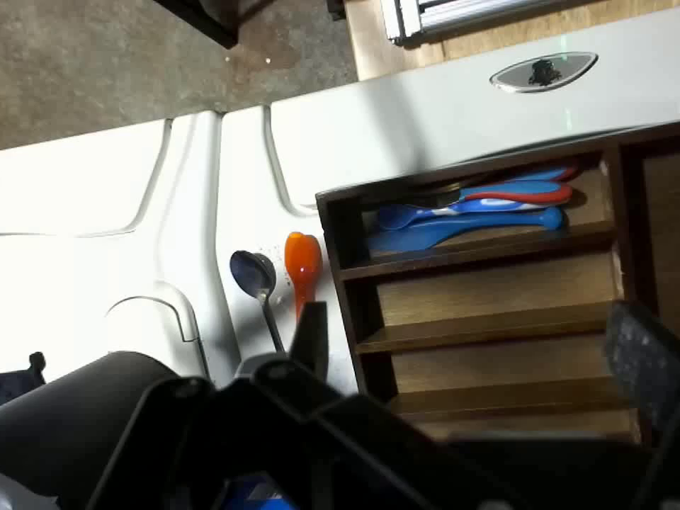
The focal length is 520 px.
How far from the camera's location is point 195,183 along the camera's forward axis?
0.57 meters

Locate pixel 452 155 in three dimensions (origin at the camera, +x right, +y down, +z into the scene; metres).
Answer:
(0.105, -0.093, 0.479)

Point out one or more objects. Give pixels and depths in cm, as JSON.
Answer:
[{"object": "orange spoon", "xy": [304, 265], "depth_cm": 49.9}]

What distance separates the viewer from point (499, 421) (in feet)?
1.52

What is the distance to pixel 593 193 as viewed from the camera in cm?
41.4

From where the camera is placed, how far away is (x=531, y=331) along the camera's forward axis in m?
0.43

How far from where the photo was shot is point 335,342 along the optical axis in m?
0.52

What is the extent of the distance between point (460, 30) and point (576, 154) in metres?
0.23

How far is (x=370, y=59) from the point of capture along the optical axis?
0.58 m

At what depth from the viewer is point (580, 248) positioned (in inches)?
16.92

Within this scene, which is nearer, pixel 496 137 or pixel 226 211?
pixel 496 137

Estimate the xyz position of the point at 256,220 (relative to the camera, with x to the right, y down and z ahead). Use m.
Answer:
(-0.084, -0.035, 0.534)

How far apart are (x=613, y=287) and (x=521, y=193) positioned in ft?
0.38

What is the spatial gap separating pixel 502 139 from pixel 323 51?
1059 millimetres

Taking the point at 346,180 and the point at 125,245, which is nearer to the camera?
the point at 346,180

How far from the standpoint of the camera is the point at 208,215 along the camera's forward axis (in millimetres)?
553

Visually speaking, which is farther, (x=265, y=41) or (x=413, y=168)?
(x=265, y=41)

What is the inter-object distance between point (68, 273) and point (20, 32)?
4.598ft
